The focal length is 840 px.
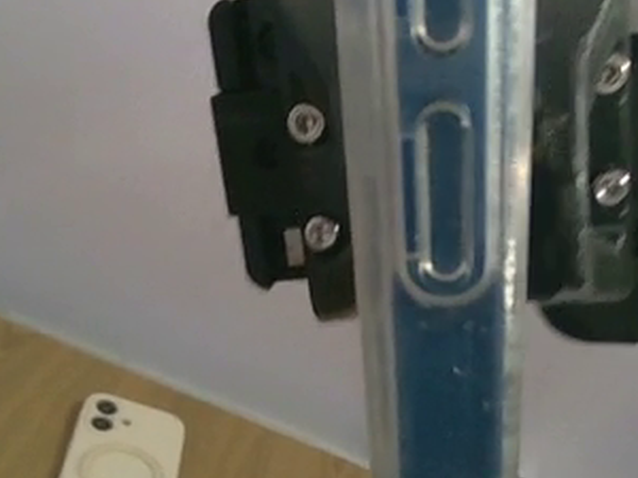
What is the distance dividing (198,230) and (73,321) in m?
0.151

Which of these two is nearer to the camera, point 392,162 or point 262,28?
point 392,162

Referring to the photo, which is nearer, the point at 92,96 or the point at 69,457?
the point at 69,457

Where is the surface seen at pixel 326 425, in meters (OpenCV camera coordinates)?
(0.008, 0.176, 0.786)

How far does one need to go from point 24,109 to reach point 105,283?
158mm

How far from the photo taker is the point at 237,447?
26.57 inches

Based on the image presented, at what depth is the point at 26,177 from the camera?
0.726 metres

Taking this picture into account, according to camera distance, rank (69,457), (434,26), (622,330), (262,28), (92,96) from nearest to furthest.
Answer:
(434,26)
(262,28)
(622,330)
(69,457)
(92,96)

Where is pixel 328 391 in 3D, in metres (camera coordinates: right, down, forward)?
(0.010, 0.141, 0.771)

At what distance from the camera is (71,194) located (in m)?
0.727

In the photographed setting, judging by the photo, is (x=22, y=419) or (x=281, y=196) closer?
(x=281, y=196)

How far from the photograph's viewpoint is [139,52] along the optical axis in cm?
67.0

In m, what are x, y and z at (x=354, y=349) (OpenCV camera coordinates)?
(0.033, 0.099, 0.750)

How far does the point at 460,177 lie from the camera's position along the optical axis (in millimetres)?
56

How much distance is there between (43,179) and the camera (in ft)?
2.378

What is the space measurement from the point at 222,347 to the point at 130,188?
0.532ft

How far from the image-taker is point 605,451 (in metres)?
0.758

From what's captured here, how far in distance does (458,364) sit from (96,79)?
662 mm

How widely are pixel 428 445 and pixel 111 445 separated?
582mm

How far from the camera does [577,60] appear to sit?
0.401 ft

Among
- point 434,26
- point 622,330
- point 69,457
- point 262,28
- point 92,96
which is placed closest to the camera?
point 434,26

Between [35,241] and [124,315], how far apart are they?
96mm

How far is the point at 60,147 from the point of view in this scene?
711mm
